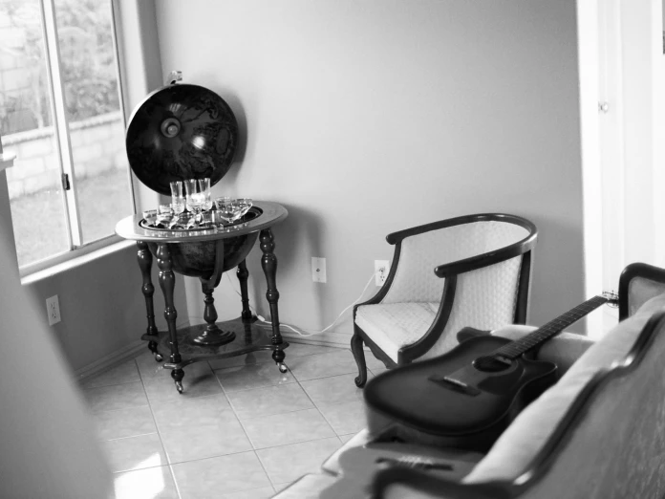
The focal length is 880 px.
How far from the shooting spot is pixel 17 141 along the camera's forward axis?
3.76 metres

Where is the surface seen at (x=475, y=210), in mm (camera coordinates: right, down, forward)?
(622, -169, 3823)

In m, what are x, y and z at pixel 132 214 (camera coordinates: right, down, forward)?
(-1.01, -0.18, 4.41)

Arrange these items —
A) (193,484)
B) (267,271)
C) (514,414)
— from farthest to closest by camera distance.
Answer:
(267,271), (193,484), (514,414)

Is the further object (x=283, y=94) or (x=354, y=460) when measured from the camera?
(x=283, y=94)

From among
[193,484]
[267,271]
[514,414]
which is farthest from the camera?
[267,271]

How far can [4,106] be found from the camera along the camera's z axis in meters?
3.67

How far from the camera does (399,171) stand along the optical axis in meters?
3.94

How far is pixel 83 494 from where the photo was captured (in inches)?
122

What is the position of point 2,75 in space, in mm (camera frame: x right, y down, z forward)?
(-1376, -723, 3650)

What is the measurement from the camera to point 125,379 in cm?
403

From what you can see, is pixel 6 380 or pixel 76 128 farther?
pixel 76 128

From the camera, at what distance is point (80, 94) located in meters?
4.06

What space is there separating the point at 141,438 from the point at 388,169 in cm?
158

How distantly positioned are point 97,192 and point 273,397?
1332 mm

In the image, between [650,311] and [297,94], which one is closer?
[650,311]

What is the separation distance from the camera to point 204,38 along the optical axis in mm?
4267

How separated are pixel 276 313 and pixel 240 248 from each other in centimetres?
35

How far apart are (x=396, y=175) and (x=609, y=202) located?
1.18m

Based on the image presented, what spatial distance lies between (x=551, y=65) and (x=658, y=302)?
1659mm

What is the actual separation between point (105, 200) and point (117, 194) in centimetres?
10

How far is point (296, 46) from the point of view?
4.04 metres

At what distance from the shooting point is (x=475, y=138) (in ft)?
12.3
